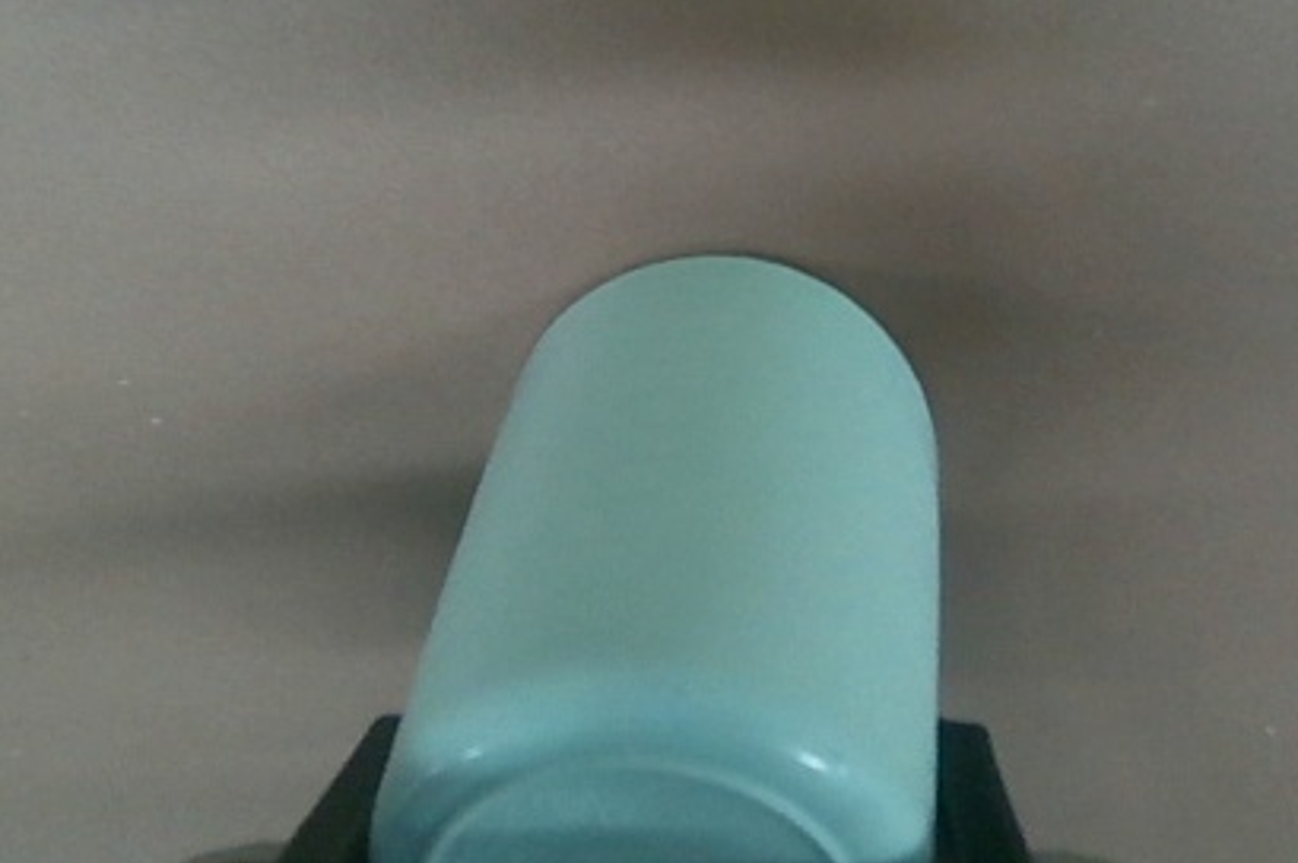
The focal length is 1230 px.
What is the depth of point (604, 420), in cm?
15.2
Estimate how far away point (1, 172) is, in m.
0.18
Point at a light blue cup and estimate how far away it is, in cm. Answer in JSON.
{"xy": [652, 820], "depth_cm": 11.8}
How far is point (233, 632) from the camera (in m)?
0.21
